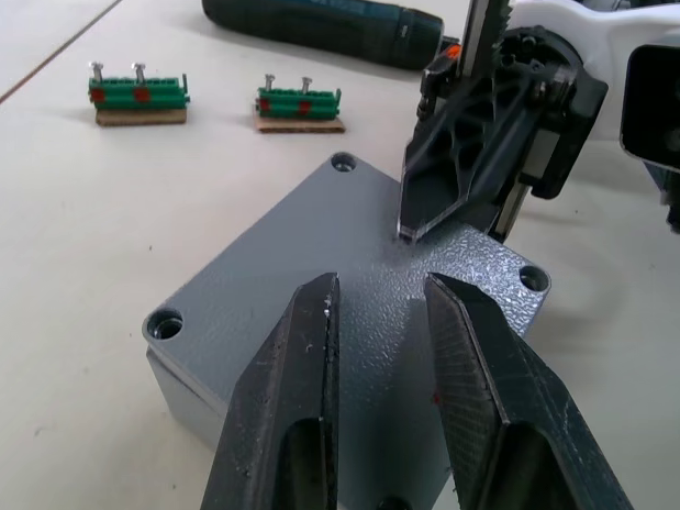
(1) Which sits further from the lens, the point at (78, 372) or the flat grey lid at (318, 265)?
A: the flat grey lid at (318, 265) B: the point at (78, 372)
Solution: B
(2) What's the camera's distance to the point at (566, 52)?
A: 159 millimetres B: 233 millimetres C: 108 millimetres D: 74 millimetres
Solution: A
(3) Does the camera see the point at (332, 476) from a shorter distance than the point at (73, 410)?
A: No B: Yes
Solution: B
(4) I need to know: is the point at (405, 183) over 300 millimetres from the camera?
A: No B: Yes
Solution: A
(5) Length of the straight line joining the point at (405, 183) and the flat grey lid at (318, 265)?
A: 33 millimetres B: 20 millimetres
Solution: A
(6) Now find how far the point at (479, 392) is from the point at (62, 458).
A: 126 millimetres B: 261 millimetres
Solution: A
